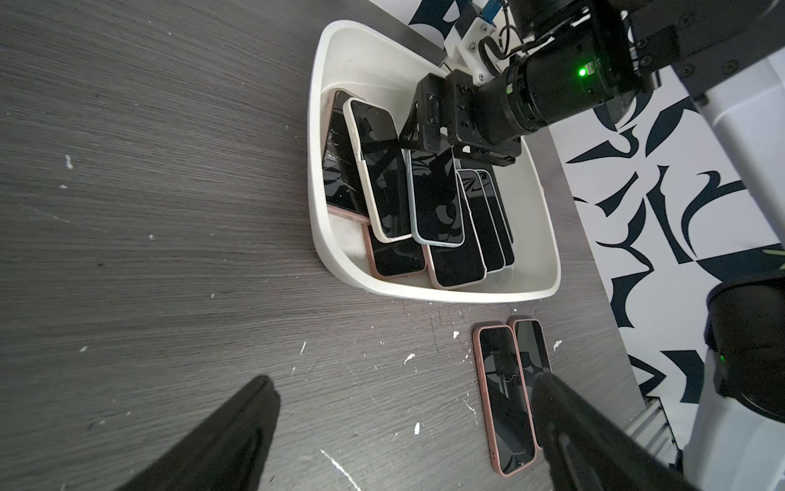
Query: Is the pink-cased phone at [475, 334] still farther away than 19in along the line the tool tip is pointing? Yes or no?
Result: no
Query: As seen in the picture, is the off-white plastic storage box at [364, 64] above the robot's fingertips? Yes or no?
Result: Yes.
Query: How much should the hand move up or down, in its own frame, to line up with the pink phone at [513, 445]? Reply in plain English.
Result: The up/down offset of the pink phone at [513, 445] from the tool axis, in gripper coordinates, is 10.4in down.
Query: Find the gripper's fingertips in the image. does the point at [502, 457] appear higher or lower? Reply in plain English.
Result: In the image, the point at [502, 457] appears lower than the gripper's fingertips.
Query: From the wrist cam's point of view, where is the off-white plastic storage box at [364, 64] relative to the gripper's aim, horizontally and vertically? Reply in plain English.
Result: 1.6in left and 4.4in up to line up with the off-white plastic storage box.
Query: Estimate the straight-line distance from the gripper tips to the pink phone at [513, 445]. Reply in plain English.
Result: My estimate: 12.7in.
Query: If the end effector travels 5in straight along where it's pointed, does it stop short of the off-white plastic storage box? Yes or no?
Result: yes
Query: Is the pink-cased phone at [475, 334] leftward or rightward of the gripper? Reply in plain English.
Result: Right.
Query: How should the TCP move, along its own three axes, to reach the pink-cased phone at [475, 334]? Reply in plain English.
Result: Measured from the fingertips in the tool frame, the pink-cased phone at [475, 334] lies 3.8in right, 6.8in down and 7.7in forward.
